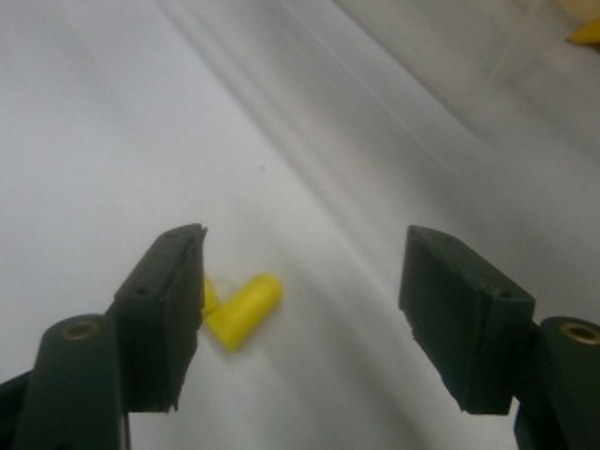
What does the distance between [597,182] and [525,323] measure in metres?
0.100

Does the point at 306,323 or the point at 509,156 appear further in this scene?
the point at 509,156

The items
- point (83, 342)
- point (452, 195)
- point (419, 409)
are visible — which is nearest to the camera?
point (83, 342)

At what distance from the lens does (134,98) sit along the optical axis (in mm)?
153

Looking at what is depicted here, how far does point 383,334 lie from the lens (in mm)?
124

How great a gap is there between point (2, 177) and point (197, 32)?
3.72 inches

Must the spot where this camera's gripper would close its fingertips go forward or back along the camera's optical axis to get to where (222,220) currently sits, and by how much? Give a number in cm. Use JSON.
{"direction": "forward", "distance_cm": 2.3}

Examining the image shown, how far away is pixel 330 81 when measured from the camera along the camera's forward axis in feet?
0.515

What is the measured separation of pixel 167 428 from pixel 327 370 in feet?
0.158

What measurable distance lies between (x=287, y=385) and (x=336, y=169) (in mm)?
72

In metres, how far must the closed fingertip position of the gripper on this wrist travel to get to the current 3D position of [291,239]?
0.021

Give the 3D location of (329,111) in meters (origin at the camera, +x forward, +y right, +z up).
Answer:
(0.152, 0.010, 0.042)

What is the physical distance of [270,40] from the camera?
0.164m

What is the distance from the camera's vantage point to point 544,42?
16.4 cm

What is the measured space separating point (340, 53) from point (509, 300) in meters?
0.124

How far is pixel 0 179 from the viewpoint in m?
0.139

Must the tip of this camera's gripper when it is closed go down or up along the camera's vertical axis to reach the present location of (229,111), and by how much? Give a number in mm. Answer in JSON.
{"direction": "up", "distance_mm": 49}

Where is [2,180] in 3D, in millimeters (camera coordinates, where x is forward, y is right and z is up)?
(139, -108, 16)

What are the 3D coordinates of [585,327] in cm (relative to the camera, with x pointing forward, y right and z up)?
(6.9, 4.6, -1.6)

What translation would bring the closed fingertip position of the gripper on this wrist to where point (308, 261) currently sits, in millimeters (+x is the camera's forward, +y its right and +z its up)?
(18, 3, -5)

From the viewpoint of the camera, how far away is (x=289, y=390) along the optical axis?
0.384 ft

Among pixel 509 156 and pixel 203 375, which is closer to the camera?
pixel 203 375

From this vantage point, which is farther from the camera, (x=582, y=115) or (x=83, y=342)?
(x=582, y=115)

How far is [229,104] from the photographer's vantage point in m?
0.152

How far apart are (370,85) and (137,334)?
0.128 m

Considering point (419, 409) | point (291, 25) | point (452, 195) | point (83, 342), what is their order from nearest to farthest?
1. point (83, 342)
2. point (419, 409)
3. point (452, 195)
4. point (291, 25)

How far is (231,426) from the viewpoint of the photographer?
11.3 cm
